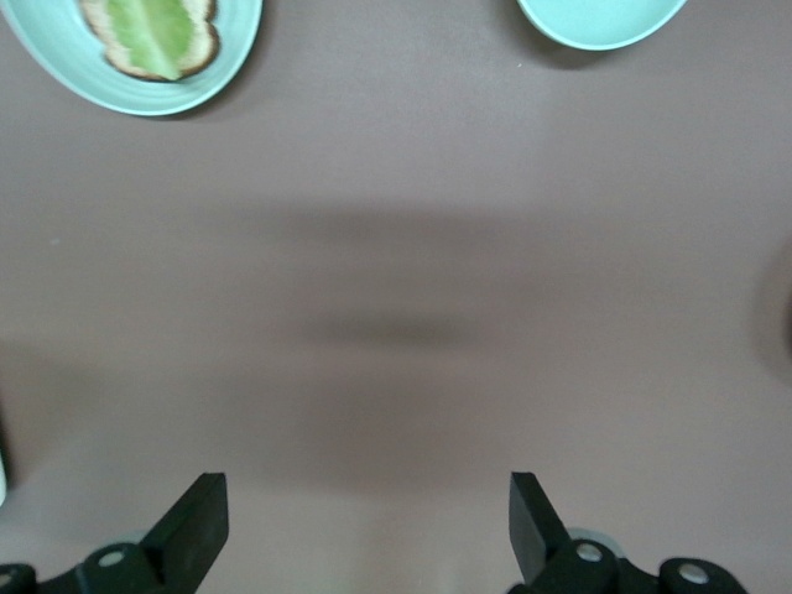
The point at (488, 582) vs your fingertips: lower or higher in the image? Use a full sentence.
In the image, the point at (488, 582) appears lower than the fingertips.
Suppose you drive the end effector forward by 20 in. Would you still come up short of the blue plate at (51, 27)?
no
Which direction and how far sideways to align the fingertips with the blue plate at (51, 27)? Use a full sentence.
Laterally, the blue plate at (51, 27) lies away from the gripper tips by 0.264 m left.
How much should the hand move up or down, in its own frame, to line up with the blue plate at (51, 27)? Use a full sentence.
The up/down move of the end effector in its own frame that lines it up with the blue plate at (51, 27) is 0.259 m up.
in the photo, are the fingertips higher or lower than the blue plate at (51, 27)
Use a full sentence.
The fingertips are lower in the photo.
